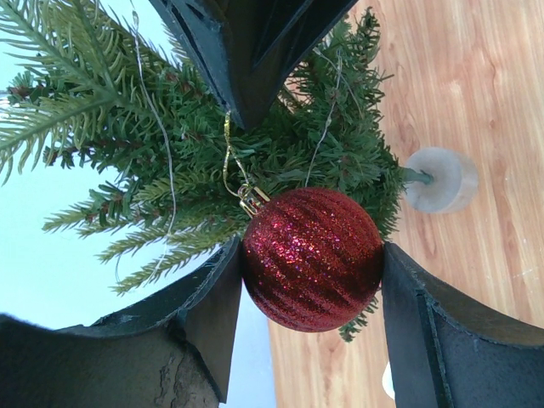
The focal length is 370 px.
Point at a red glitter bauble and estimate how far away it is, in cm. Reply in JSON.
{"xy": [311, 241], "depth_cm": 12.9}
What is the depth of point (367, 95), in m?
0.201
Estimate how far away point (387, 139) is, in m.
0.506
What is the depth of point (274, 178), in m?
0.176
